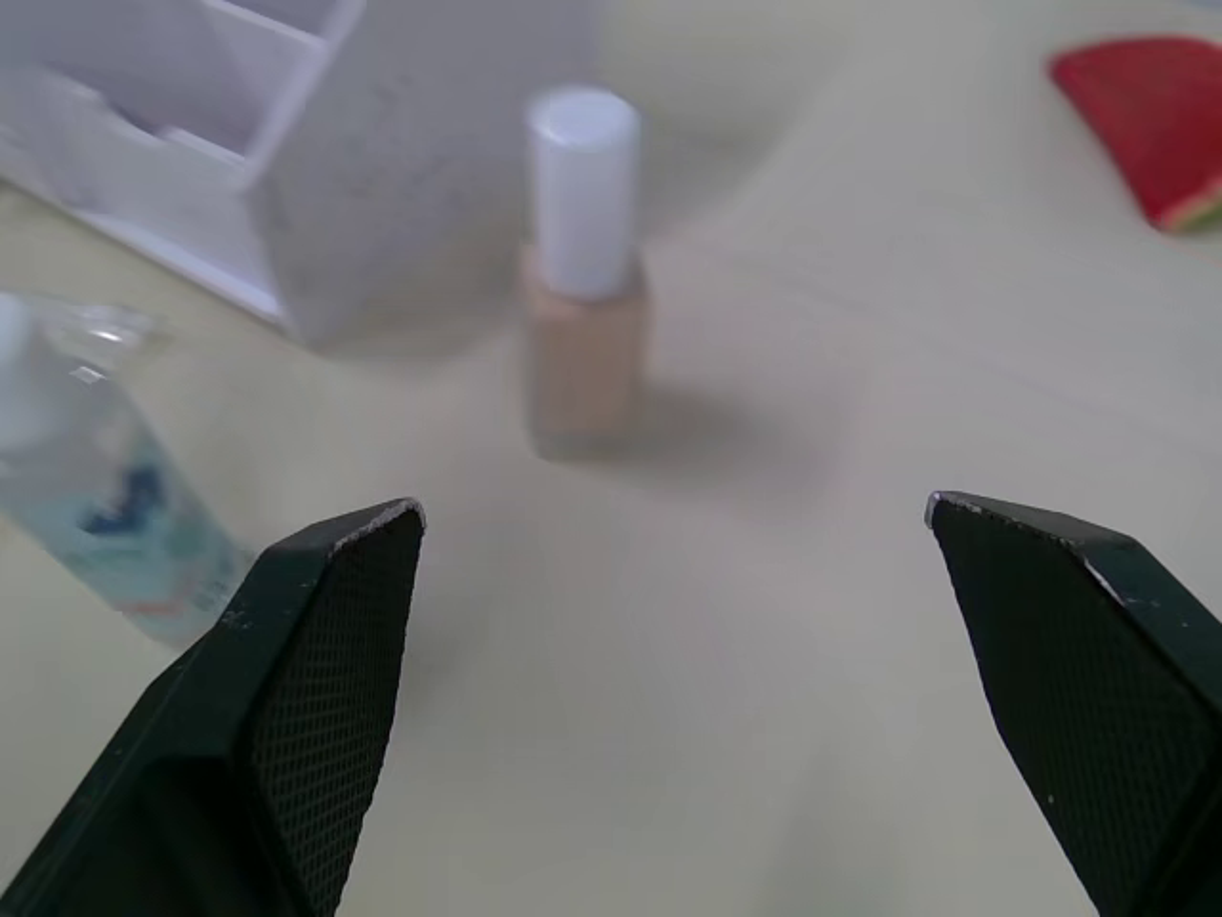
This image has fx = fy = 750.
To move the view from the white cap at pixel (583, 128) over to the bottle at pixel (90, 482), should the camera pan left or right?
left
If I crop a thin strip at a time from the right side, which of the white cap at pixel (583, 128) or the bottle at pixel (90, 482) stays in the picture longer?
the bottle
